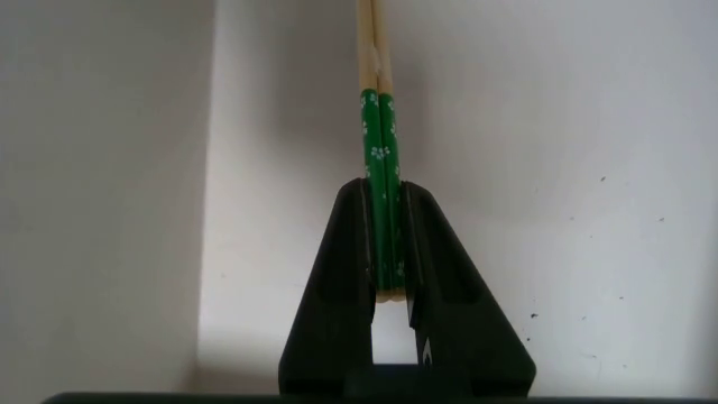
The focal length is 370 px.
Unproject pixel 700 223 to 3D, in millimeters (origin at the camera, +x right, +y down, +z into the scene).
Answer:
(199, 14, 211)

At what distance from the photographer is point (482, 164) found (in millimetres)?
219

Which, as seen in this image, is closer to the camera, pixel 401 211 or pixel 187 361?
pixel 401 211

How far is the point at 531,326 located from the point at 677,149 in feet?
0.43

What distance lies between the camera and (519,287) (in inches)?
8.71

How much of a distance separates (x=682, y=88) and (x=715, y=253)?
0.10m

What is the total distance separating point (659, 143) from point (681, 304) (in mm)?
96

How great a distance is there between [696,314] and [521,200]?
12.2 centimetres

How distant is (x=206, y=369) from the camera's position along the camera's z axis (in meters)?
0.23

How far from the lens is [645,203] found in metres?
0.21

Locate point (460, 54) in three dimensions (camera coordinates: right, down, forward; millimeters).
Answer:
(61, -86, 217)

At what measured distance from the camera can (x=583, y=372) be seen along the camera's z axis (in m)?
0.22

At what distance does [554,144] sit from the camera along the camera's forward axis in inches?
8.46

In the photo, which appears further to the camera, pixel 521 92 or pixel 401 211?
pixel 521 92

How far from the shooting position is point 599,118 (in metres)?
0.21

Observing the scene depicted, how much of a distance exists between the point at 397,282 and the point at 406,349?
0.13 m

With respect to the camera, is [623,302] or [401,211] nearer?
[401,211]

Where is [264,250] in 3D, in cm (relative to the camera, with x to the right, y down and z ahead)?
(-5.8, 3.2, 23.0)

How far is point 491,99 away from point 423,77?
0.139ft

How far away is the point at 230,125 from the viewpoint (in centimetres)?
22.4

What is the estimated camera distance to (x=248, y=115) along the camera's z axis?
0.736 feet
